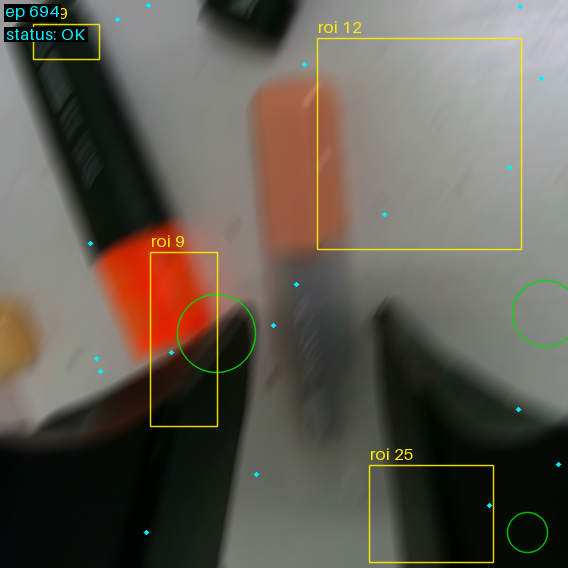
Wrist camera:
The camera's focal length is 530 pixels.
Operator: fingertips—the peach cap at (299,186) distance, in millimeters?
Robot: about 37 millimetres
